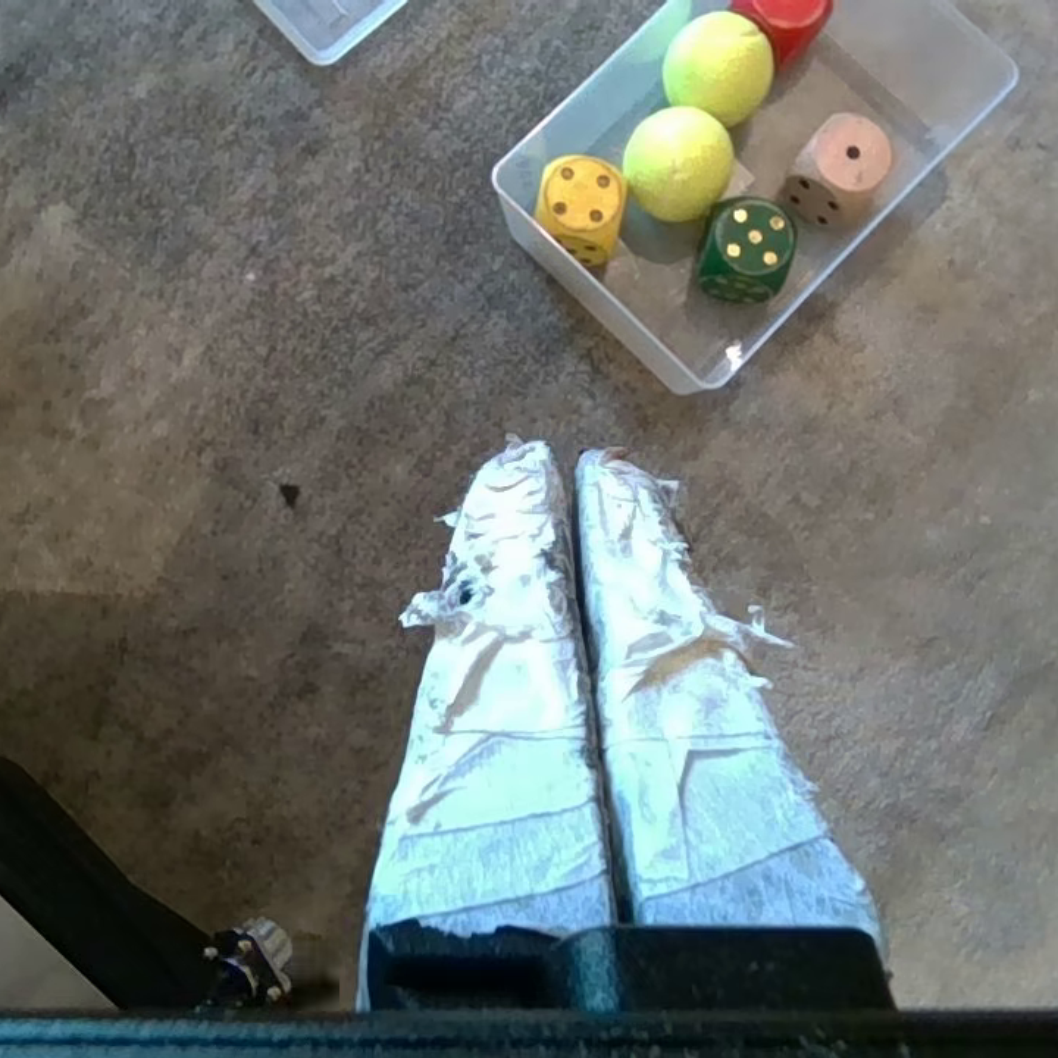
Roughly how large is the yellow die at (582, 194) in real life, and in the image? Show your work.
Actual span: about 5.7 cm
Edge pixels: (570, 254), (591, 157)
Apparent span = sqrt((591 - 570)^2 + (254 - 157)^2) = 99 px
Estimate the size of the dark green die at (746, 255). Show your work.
Actual span: about 6.1 cm
Edge pixels: (735, 301), (761, 198)
Apparent span = sqrt((761 - 735)^2 + (301 - 198)^2) = 106 px
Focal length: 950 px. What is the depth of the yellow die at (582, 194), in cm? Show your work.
Depth = focal length * actual span / apparent span = 950 * 5.7 / 99 = 54.7 cm
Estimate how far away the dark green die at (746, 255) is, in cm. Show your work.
Depth = focal length * actual span / apparent span = 950 * 6.1 / 106 = 54.7 cm
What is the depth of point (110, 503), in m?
0.60
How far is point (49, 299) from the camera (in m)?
0.61
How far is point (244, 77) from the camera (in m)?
0.62
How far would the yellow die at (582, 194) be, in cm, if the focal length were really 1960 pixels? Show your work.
Depth = focal length * actual span / apparent span = 1960 * 5.7 / 99 = 112.8 cm
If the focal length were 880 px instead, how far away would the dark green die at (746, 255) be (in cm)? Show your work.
Depth = focal length * actual span / apparent span = 880 * 6.1 / 106 = 50.6 cm
